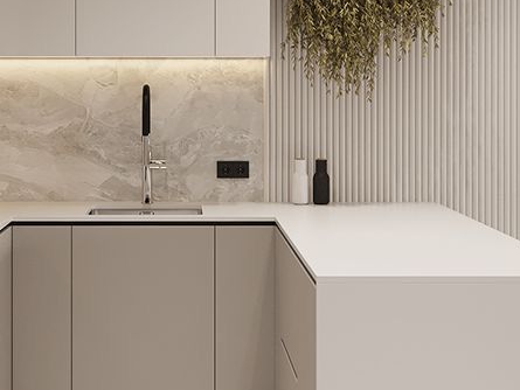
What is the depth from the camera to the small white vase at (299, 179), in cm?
439.1
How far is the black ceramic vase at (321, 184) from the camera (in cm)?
438.3
